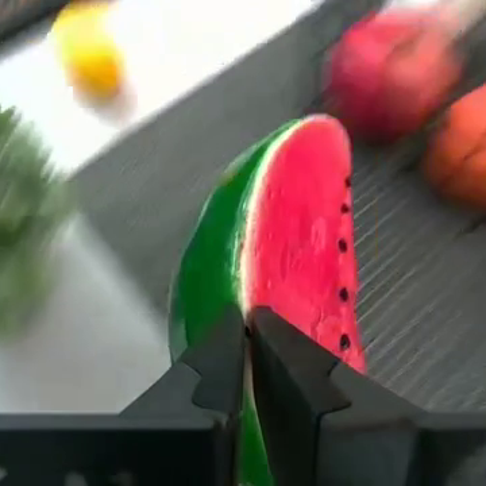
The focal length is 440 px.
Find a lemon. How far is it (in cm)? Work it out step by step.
Location: (89, 54)
Opposite edges: (59, 58), (115, 44)
Apparent size = √((115 − 59)² + (58 − 44)²) = 58 px
Real size ≈ 4.2 cm
Distance = focal length × real size ÷ apparent size = 440 × 4.2 ÷ 58 = 31.9 cm
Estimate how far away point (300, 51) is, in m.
0.34
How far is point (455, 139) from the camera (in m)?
0.26
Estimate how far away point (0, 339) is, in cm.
27.1
